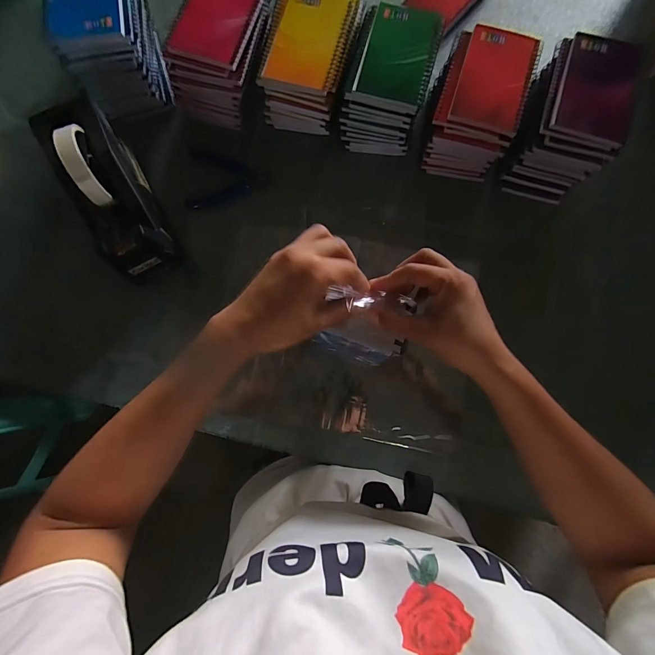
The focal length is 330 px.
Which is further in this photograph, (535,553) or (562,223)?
(562,223)

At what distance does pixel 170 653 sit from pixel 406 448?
297mm

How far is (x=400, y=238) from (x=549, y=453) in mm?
299

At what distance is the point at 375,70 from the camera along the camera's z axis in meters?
0.398

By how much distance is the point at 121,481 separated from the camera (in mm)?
244

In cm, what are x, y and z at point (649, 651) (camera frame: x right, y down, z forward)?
(18.8, 18.9, 19.3)

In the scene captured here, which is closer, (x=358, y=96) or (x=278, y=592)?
(x=278, y=592)

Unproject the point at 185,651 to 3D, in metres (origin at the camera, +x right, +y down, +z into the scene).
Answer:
(-0.073, 0.167, 0.170)

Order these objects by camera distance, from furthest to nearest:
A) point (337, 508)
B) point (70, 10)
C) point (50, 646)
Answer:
1. point (70, 10)
2. point (337, 508)
3. point (50, 646)

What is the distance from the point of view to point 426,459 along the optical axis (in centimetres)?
40.4

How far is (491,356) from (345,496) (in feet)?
0.717

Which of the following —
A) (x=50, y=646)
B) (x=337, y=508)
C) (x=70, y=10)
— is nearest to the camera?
(x=50, y=646)

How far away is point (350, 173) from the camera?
1.535 feet

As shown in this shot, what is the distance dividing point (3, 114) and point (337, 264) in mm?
631

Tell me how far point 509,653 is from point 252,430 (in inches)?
12.28

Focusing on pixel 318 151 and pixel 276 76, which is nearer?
pixel 276 76

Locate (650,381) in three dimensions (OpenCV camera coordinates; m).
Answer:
(0.417, 0.069, 0.427)

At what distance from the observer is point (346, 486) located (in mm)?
362

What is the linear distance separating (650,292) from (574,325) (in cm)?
12.4

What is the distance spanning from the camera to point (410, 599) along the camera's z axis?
7.89 inches

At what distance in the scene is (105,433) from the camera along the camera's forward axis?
0.246 m

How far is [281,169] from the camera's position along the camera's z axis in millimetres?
459

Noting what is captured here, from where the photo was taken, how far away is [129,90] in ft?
1.489
